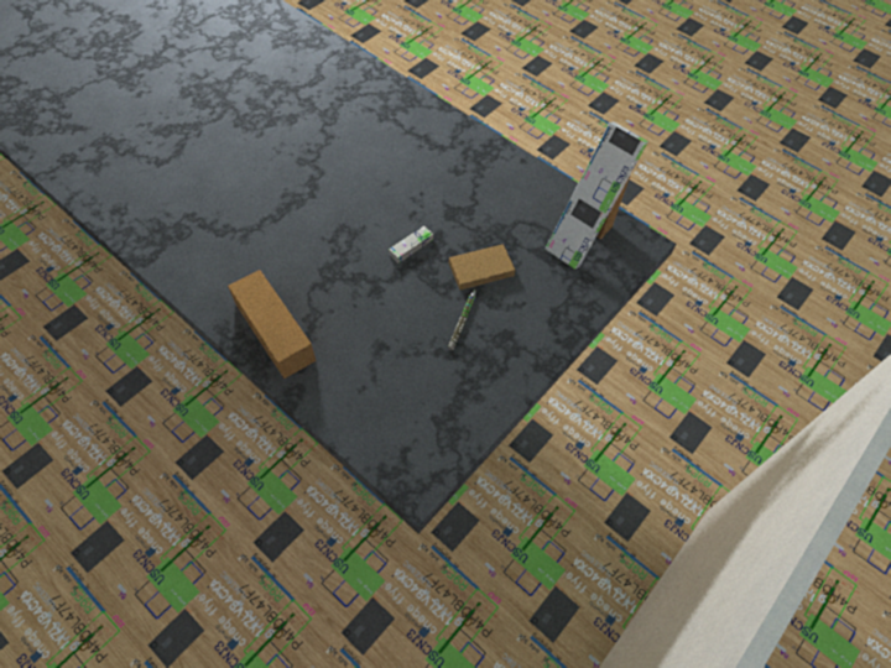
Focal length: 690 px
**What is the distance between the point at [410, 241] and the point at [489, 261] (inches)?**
5.2 inches.

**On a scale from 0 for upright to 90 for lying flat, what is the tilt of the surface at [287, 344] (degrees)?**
90°.

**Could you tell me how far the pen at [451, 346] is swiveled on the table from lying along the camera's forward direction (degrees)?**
18°.

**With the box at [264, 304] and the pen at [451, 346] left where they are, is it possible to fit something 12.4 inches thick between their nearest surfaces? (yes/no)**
No.

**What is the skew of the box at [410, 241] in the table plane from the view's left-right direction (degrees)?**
42°.

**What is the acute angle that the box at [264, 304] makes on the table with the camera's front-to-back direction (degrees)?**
37°.

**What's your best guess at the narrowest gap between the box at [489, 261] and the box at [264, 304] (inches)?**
9.7 inches.

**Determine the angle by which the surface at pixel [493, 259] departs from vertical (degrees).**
90°.

